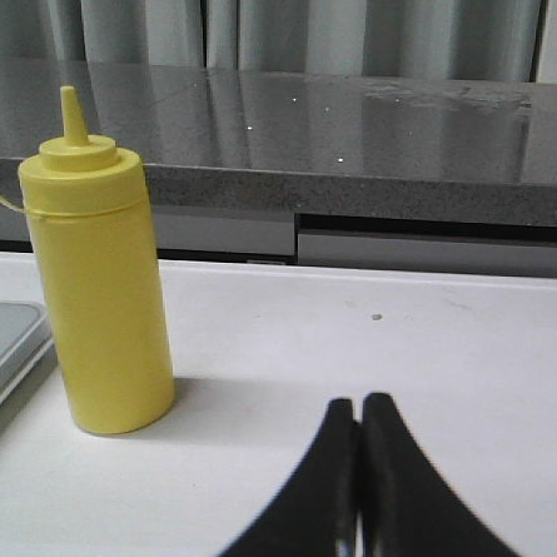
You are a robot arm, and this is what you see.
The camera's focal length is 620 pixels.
> Rotate the picture 90 degrees clockwise: which edge, top or bottom, is the scale at <5, 333> now closer to?
A. bottom
B. top
B.
> Suppose a hand presses on the camera-view left side of the yellow seasoning bottle at <85, 194> and shoves it sideways; will the yellow seasoning bottle at <85, 194> go away from the gripper or toward the gripper?
A. toward the gripper
B. away from the gripper
A.
> If you covered the right half of this photo with your hand, would most of the scale at <5, 333> still be visible?
A. yes
B. no
A.
